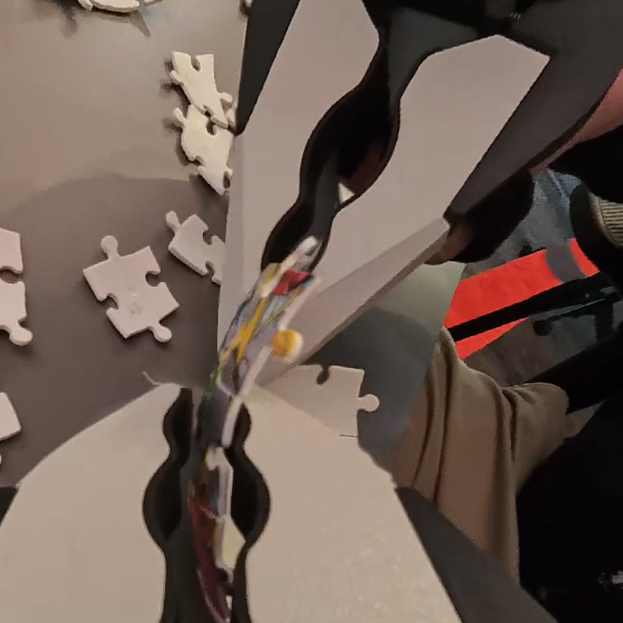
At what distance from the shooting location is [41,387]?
15.2 cm

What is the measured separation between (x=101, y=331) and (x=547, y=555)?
0.843 ft

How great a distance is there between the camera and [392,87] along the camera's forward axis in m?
0.19

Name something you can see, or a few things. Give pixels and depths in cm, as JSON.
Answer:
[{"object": "puzzle strip", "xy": [254, 334], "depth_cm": 11.7}]

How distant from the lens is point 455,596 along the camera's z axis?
7.4 centimetres

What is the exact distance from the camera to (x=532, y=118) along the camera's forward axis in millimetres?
157

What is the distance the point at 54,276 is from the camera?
173mm

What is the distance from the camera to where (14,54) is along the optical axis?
20.3 centimetres

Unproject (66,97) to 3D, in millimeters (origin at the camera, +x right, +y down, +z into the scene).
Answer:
(-88, -71, 213)

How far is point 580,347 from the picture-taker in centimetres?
282.7

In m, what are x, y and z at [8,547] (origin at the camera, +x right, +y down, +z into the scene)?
(-0.043, 0.033, 0.071)

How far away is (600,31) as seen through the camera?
6.29 inches
